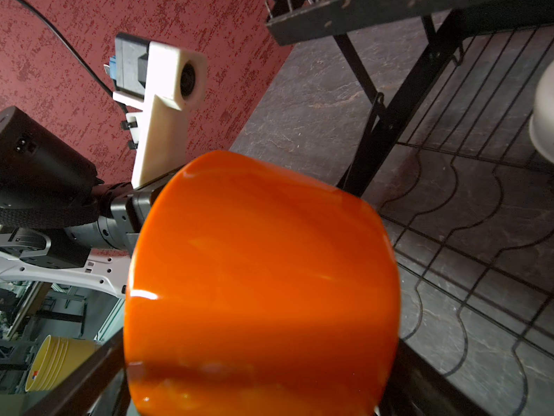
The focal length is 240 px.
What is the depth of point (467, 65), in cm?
27.9
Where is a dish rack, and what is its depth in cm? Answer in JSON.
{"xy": [483, 212], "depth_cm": 22.0}
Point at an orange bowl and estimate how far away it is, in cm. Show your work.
Pixel: (264, 294)
Edges: (128, 283), (398, 283)
Span in the image = 398 - 128 = 270 px
Physical span ≈ 7.4 cm
Distance = focal length · physical span / span in the image = 240 · 7.4 / 270 = 6.6 cm
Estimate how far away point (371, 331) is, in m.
0.06
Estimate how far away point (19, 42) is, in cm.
46.8
